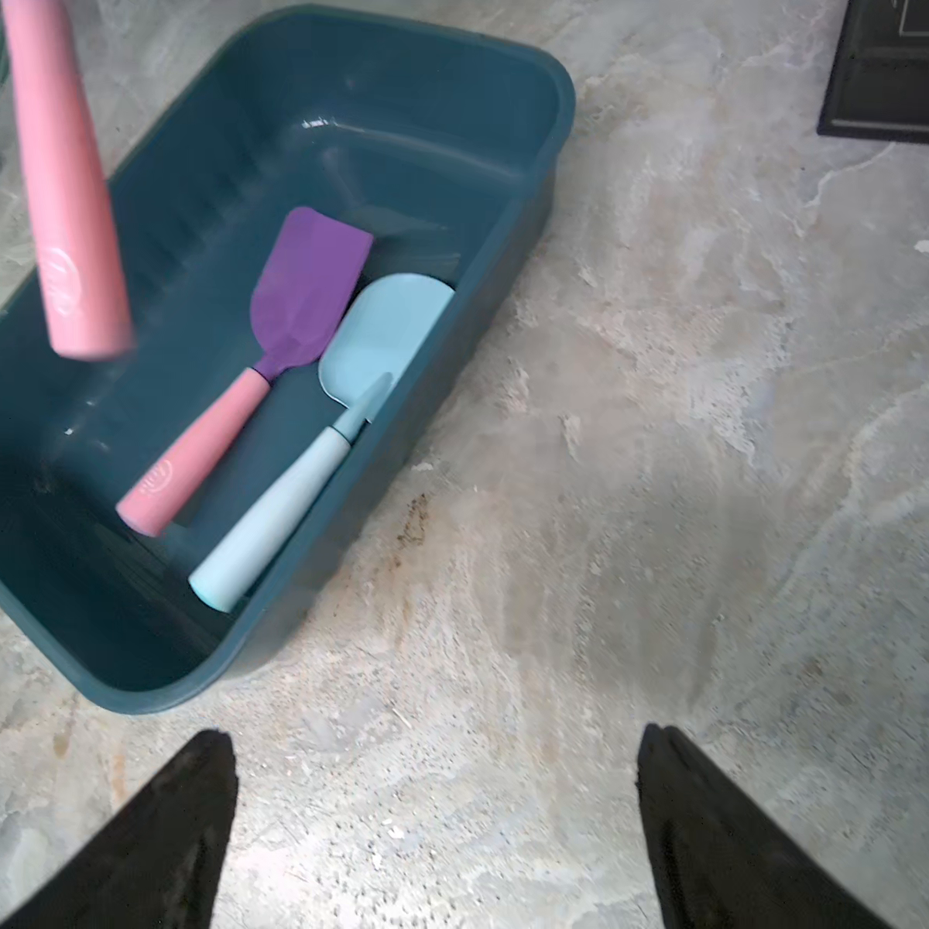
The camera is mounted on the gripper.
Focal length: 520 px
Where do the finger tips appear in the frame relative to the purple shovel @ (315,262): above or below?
below
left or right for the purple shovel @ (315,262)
left
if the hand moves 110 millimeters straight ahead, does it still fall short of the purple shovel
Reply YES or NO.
YES
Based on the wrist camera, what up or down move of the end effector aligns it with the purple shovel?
up by 49 millimeters
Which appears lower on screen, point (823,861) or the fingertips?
point (823,861)
